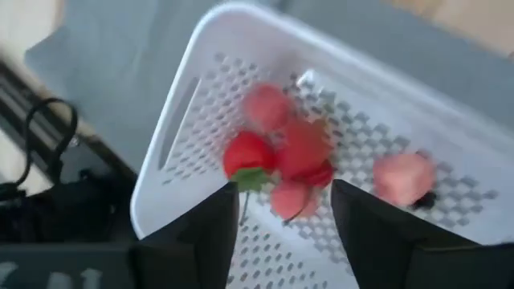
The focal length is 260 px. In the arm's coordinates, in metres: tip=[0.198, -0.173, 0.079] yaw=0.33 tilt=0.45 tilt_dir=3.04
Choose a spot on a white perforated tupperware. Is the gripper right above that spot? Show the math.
White perforated tupperware: pixel (337, 152)
Going straight down, the gripper lands at: (317, 159)
Offset right in the picture ≈ 0.011 m
Offset up in the picture ≈ 0.001 m
Picture right, in the arm's axes = (cos(yaw), sin(yaw)) = (cos(0.33), sin(0.33)) = (0.946, 0.324)
Picture up, in the arm's axes = (-sin(yaw), cos(yaw)) = (-0.324, 0.946)
Move = offset right · picture right + offset up · picture up = 0.011 · (0.946, 0.324) + 0.001 · (-0.324, 0.946) = (0.010, 0.005) m
Target = tip + move = (0.198, -0.173) + (0.010, 0.005) = (0.208, -0.168) m
Length of the move = √(0.010² + 0.005²) = 0.011 m
Lined up (within 0.02 m)? 0.011 < 0.02, so yes
